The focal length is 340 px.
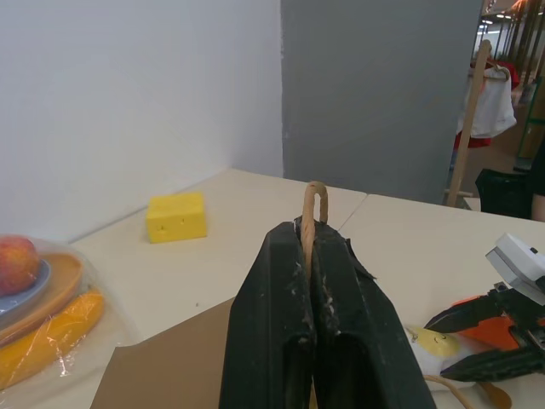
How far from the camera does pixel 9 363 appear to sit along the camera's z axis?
321mm

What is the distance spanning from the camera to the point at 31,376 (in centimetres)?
32.9

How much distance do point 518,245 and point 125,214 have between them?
0.68 m

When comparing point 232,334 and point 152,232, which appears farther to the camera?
point 152,232

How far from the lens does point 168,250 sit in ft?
1.84

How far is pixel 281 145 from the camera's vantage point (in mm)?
1278

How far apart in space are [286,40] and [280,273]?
1.16 metres

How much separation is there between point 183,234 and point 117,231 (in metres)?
0.14

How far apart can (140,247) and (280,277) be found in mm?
556

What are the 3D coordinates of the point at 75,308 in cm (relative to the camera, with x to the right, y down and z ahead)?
(-22.1, 11.2, 36.7)

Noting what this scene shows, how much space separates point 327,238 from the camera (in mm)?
80

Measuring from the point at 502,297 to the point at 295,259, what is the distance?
0.988 feet

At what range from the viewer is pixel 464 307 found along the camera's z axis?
324 millimetres

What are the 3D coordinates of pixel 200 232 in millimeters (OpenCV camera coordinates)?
(-133, 45, 601)

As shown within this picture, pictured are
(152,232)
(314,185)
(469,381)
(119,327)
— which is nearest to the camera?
(314,185)

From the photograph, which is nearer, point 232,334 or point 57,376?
point 232,334

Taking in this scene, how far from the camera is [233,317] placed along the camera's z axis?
0.213 ft

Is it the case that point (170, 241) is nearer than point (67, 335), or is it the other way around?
point (67, 335)

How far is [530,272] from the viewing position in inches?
10.02

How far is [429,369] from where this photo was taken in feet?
0.98

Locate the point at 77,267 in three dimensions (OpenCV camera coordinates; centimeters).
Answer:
(-25.1, 7.8, 42.4)

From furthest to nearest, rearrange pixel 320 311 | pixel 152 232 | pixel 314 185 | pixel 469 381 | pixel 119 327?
pixel 152 232
pixel 119 327
pixel 469 381
pixel 314 185
pixel 320 311

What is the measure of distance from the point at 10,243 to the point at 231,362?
47.9 centimetres
